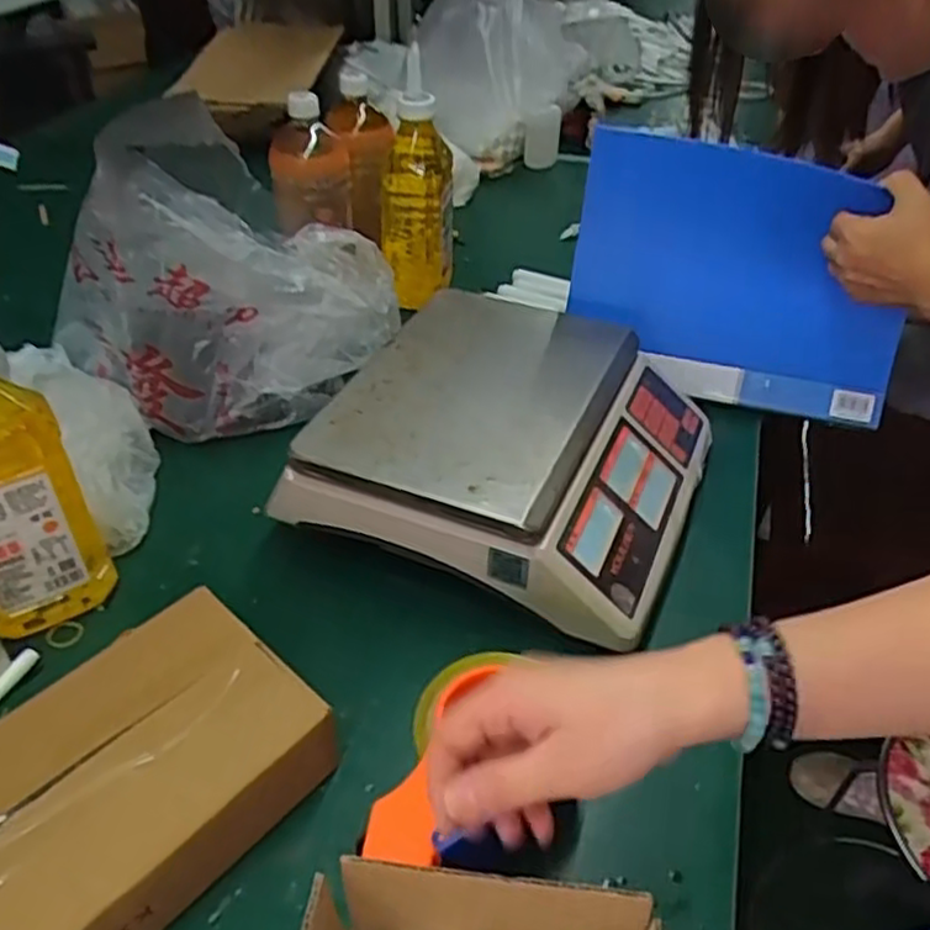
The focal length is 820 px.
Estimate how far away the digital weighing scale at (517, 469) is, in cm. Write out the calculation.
Endpoints: (300, 430), (667, 574)
Actual size ≈ 32.1 cm
Apparent size = √((667 - 300)² + (574 - 430)²) = 394 px
Distance from the camera = focal length · actual size / apparent size = 820 · 32.1 / 394 = 66.8 cm
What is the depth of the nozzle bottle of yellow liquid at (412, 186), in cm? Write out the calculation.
Endpoints: (417, 87), (417, 310)
Actual size ≈ 24.1 cm
Apparent size = 310 - 87 = 223 px
Distance from the camera = focal length · actual size / apparent size = 820 · 24.1 / 223 = 88.6 cm
